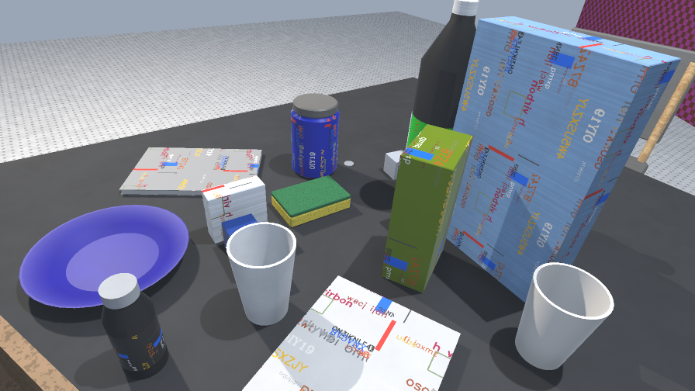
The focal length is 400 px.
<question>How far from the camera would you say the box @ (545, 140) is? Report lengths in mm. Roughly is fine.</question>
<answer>roughly 423 millimetres</answer>
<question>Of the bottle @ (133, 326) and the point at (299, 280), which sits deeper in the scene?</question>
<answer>the point at (299, 280)</answer>
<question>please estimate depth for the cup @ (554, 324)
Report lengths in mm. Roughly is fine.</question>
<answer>roughly 385 millimetres</answer>
